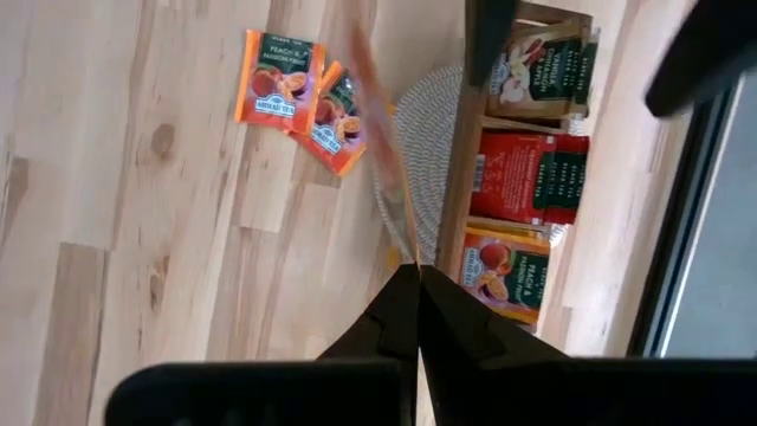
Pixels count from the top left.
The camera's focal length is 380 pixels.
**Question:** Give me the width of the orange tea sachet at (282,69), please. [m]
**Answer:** Looks like 0.065 meters.

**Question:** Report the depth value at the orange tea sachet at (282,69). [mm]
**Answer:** Close to 320 millimeters.

